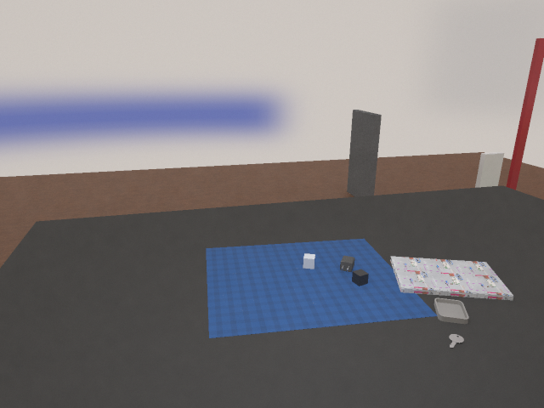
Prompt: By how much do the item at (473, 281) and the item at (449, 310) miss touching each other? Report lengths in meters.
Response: 0.03

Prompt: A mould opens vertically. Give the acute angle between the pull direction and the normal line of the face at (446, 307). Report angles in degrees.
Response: 2

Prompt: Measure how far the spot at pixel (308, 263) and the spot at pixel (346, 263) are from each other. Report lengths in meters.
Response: 0.09

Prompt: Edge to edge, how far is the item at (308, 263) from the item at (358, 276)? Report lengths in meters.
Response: 0.10

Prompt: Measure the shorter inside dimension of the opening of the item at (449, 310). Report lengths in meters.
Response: 0.05

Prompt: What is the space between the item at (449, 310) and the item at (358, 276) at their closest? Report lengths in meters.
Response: 0.14

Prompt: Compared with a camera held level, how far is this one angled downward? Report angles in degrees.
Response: 19

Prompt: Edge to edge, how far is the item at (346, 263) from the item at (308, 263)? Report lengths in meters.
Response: 0.06

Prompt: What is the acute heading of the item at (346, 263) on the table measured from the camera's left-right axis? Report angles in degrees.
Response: 69

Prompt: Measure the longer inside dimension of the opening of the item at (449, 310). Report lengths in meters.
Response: 0.06

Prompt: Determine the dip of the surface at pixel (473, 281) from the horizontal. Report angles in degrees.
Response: 0

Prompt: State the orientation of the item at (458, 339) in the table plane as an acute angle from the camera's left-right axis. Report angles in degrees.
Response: 70

